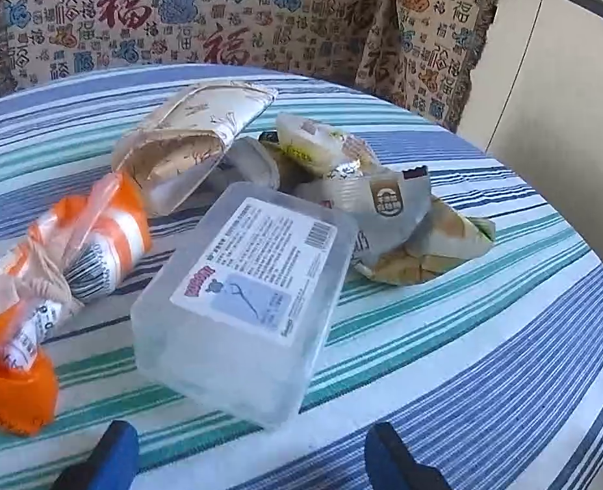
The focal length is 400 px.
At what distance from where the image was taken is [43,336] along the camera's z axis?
0.104 m

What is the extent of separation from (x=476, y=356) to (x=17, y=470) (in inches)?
7.52

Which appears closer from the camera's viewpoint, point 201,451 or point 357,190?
point 201,451

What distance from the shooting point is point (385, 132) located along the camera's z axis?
34.2cm

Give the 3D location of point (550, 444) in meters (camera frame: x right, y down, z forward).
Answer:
(0.116, 0.080, 0.137)

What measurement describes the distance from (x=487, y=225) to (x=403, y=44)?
37.12 inches

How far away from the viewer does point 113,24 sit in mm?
701

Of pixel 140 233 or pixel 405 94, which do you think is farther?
pixel 405 94

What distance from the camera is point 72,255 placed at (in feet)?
0.392

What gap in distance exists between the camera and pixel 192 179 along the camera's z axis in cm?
17.3

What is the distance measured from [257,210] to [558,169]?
80.4 cm

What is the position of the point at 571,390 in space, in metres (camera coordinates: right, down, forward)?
(0.147, 0.067, 0.166)

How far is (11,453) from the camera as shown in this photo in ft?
0.301

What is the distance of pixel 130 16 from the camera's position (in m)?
0.709

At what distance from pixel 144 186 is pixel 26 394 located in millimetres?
113

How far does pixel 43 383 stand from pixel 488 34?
1.010 meters

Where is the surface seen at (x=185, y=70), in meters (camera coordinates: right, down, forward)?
(-0.115, -0.191, 0.386)

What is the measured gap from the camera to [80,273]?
0.120 m

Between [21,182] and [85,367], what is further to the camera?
[21,182]

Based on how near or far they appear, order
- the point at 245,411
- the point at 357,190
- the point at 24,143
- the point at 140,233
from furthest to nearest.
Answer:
1. the point at 24,143
2. the point at 357,190
3. the point at 140,233
4. the point at 245,411

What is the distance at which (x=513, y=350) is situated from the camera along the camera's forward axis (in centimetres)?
17.5

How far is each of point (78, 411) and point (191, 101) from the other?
0.156 metres

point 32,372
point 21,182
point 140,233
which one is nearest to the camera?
point 32,372
